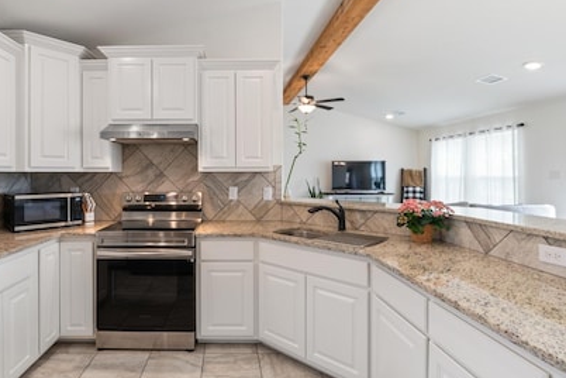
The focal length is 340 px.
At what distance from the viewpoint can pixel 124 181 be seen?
2.94 metres

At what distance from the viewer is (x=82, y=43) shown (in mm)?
2799

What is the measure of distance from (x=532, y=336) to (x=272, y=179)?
7.60ft

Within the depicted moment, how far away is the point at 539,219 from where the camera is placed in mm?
2023

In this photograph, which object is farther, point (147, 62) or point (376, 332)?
point (147, 62)

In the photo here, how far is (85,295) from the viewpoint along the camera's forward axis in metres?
2.31

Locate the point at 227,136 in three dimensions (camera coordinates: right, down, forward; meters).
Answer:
(-0.50, -0.45, 2.81)

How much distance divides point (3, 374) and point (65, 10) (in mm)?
2509

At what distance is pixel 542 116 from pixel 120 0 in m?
6.39

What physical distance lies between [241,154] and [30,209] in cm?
168

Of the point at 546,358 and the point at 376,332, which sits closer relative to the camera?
the point at 546,358

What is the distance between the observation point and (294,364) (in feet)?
7.89

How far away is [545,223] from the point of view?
185cm

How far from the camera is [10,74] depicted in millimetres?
2099

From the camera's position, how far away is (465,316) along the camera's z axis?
127 cm

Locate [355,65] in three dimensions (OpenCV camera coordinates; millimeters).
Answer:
(1003, -1825, 5119)

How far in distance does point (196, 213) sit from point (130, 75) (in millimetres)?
1292

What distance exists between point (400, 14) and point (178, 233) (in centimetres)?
304

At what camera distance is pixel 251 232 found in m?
2.53

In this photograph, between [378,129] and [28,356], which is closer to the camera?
[28,356]

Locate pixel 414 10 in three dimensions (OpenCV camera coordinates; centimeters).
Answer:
(122, -173, 343)

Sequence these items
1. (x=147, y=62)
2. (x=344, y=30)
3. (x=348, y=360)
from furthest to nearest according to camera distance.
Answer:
(x=344, y=30), (x=147, y=62), (x=348, y=360)

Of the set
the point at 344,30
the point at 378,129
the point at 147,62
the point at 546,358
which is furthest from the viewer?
the point at 378,129
